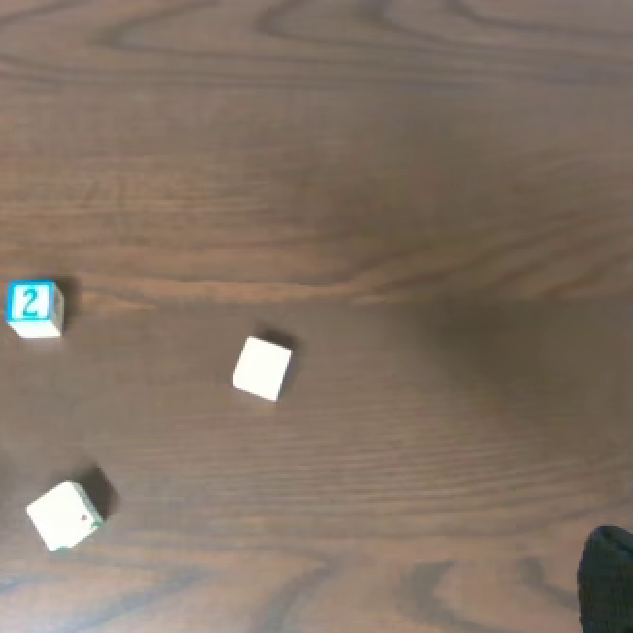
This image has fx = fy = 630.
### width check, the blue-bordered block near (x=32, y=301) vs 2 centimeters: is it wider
Yes

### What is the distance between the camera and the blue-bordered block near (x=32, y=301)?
About 417 millimeters

